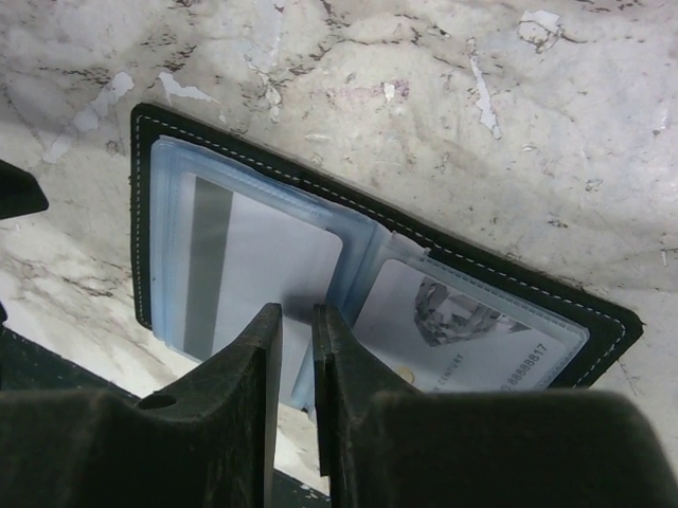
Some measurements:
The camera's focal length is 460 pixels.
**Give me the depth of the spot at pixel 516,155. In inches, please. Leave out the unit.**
4.4

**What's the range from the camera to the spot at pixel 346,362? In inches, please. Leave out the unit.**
3.7

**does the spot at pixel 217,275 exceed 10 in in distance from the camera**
no

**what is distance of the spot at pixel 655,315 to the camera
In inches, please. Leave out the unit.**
4.8

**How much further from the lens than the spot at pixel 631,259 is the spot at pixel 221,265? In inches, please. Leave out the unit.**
1.4

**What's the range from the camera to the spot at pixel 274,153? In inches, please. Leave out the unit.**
5.4

